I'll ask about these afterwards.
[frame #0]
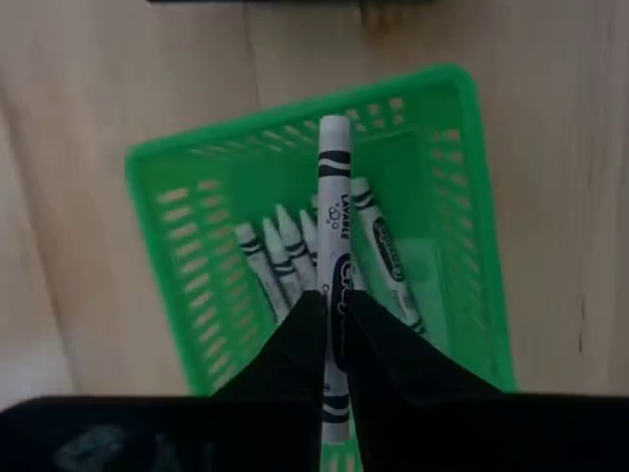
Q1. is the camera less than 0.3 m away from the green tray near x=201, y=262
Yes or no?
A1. yes

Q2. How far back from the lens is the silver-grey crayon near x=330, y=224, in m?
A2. 0.10 m

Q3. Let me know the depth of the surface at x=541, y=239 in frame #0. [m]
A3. 0.18 m

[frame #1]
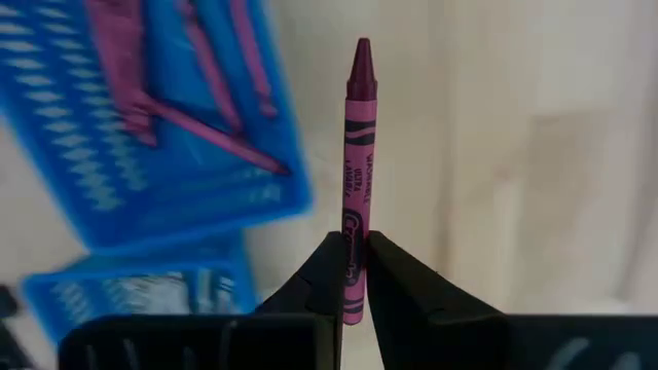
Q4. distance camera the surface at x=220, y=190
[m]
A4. 0.18 m

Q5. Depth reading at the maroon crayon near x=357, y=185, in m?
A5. 0.09 m

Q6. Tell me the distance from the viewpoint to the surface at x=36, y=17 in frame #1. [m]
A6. 0.15 m

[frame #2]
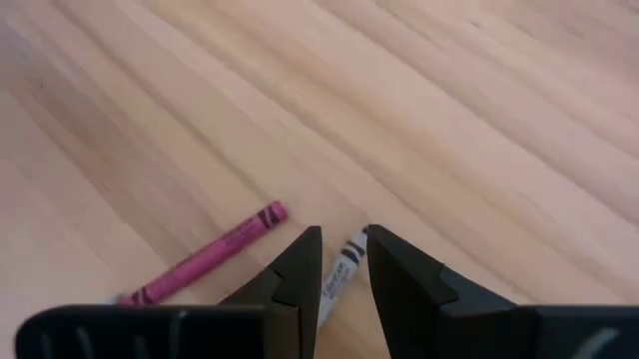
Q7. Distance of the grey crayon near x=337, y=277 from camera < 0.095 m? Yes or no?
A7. no

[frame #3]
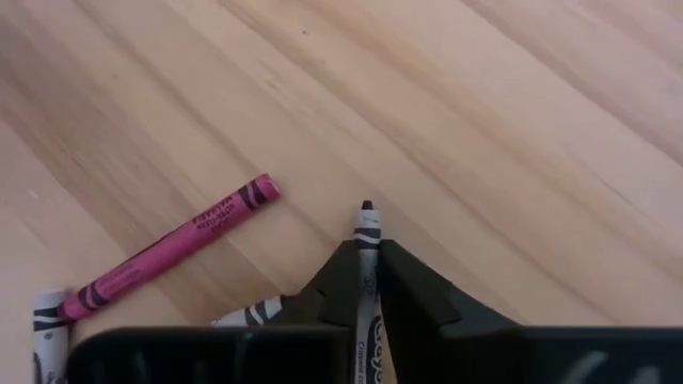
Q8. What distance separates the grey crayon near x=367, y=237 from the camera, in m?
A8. 0.10 m

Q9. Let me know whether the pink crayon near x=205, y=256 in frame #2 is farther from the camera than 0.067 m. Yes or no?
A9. yes

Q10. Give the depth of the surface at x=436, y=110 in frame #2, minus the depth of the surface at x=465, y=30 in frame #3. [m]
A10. 0.04 m

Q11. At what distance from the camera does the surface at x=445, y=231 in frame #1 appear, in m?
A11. 0.22 m

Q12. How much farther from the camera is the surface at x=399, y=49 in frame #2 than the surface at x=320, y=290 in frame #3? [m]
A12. 0.09 m

